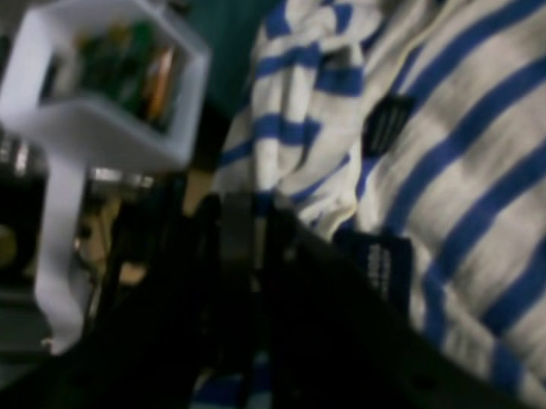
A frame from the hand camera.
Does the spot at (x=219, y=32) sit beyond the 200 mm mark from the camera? Yes.
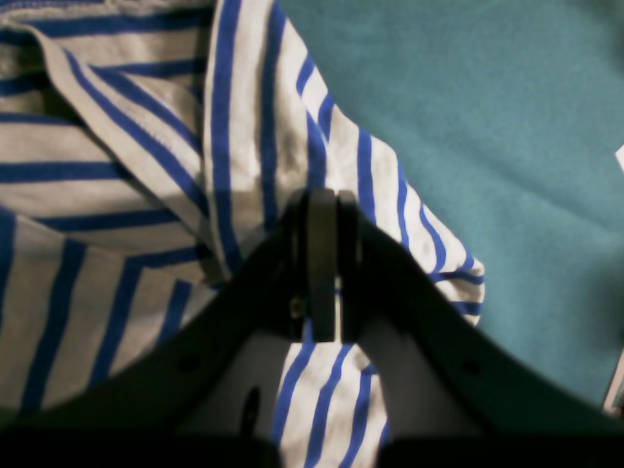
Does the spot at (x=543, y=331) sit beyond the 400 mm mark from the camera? No.
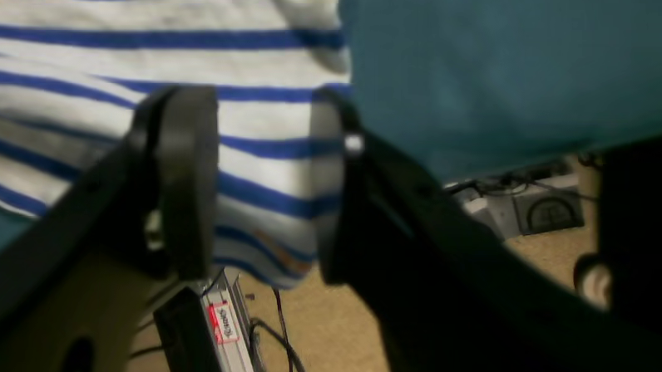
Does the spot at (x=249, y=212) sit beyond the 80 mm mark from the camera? Yes.
